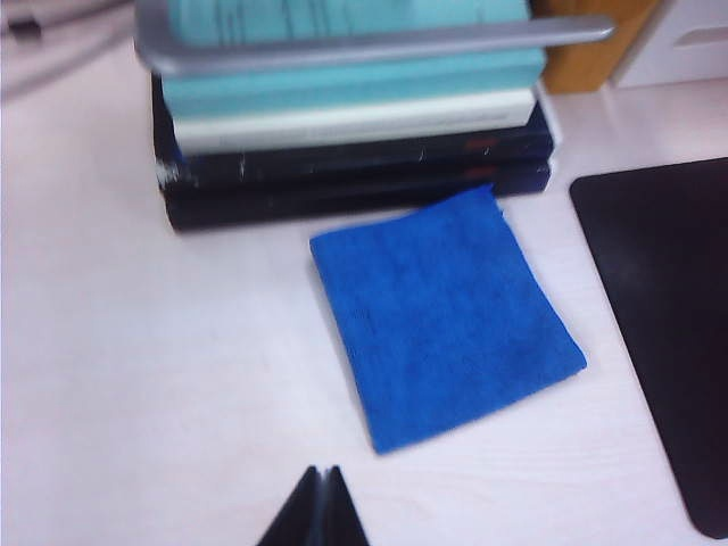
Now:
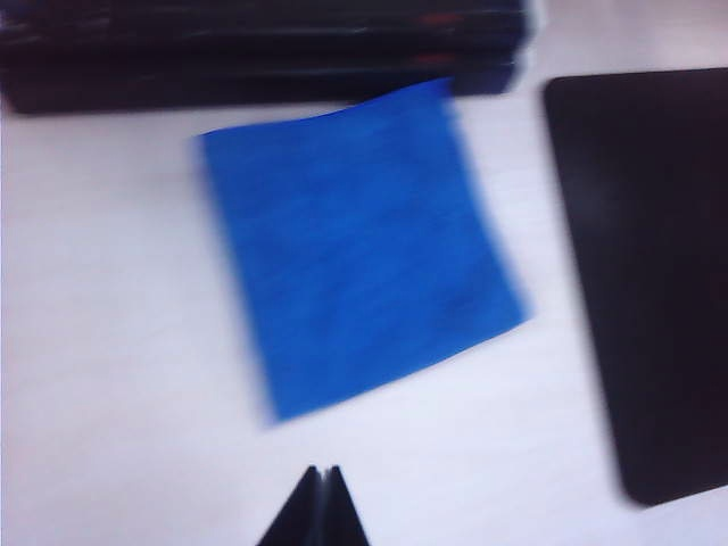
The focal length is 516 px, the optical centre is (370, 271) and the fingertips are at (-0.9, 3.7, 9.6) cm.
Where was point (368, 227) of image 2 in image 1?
[442, 297]
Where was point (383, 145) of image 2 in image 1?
[449, 235]
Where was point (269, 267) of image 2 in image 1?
[368, 331]
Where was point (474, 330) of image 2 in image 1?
[537, 376]
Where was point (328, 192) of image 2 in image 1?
[409, 273]
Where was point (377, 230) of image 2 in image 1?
[449, 299]
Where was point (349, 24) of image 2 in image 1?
[414, 154]
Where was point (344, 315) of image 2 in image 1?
[428, 366]
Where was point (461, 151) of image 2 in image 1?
[509, 237]
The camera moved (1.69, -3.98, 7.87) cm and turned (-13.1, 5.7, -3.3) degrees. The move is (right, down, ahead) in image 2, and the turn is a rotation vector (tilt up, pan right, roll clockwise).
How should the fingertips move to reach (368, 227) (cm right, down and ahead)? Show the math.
In image 1: (442, 297)
Lens distortion: small
With the camera's turn undone = (442, 297) rotated by (13.1, -5.7, 3.3) degrees = (392, 181)
Parallax in y = 181 - 227 = -46 px
Pixels from centre = 181 - 271 = -90 px
Depth = (focal length * move down - pixels from centre * move ahead) / parallax = (516 * (-3.98) - (-90) * 7.87) / (-46) = (-2053.68 - (-708.3)) / (-46) = -1345.38 / (-46) = 29.2 cm
Right of the camera = (x - centre x) * depth / focal length = (368 - 370) * 29.2 / 516 = -0.1 cm
Down from the camera = (y - centre y) * depth / focal length = (227 - 271) * 29.2 / 516 = -2.5 cm
Offset = (right, down, depth) - fingertips = (-0.1, -2.5, 29.2) - (-0.9, 3.7, 9.6) = (0.8, -6.2, 19.6) cm
Between the fingers? no
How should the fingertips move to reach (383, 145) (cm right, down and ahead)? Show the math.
In image 1: (449, 235)
Lens distortion: small
With the camera's turn undone = (449, 235) rotated by (13.1, -5.7, 3.3) degrees = (405, 117)
Parallax in y = 117 - 145 = -28 px
Pixels from centre = 117 - 271 = -154 px
Depth = (focal length * move down - pixels from centre * move ahead) / parallax = (516 * (-3.98) - (-154) * 7.87) / (-28) = (-2053.68 - (-1211.98)) / (-28) = -841.7 / (-28) = 30.1 cm
Right of the camera = (x - centre x) * depth / focal length = (383 - 370) * 30.1 / 516 = 0.8 cm
Down from the camera = (y - centre y) * depth / focal length = (145 - 271) * 30.1 / 516 = -7.4 cm
Offset = (right, down, depth) - fingertips = (0.8, -7.4, 30.1) - (-0.9, 3.7, 9.6) = (1.7, -11.1, 20.5) cm
Between the fingers? no
